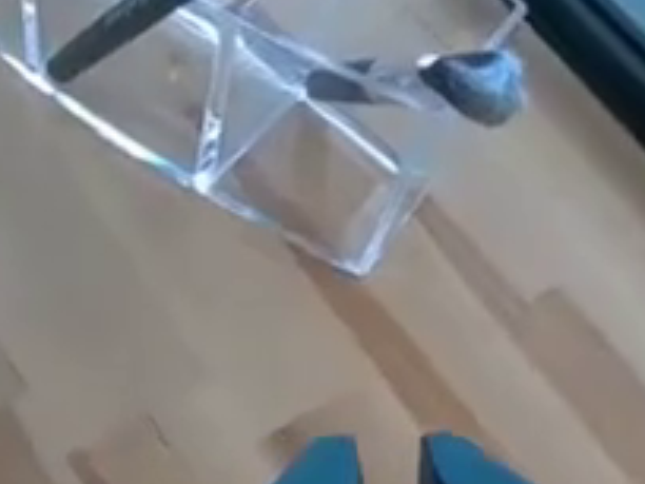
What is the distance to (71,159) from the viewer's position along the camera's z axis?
12.47 inches

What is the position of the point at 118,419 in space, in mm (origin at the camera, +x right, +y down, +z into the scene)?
(-55, 48, 274)

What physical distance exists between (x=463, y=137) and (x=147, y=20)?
11.5 centimetres

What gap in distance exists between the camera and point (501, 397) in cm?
30.3

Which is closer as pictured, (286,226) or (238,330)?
(238,330)

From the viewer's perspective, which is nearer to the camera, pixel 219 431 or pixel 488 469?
pixel 488 469

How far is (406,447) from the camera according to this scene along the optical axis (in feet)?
0.94

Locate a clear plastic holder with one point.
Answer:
(188,14)

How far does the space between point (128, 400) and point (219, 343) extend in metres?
0.03

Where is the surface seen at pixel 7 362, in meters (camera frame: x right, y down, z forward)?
(-0.085, 0.033, 0.276)

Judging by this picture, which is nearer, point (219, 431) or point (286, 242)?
point (219, 431)

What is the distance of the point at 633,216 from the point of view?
35.3cm

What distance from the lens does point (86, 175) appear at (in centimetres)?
31.5

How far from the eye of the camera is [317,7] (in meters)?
0.38

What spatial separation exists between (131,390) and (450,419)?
0.300ft

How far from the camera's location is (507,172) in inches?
13.85

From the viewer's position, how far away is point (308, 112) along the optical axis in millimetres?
343

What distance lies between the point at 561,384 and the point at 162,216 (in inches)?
5.14
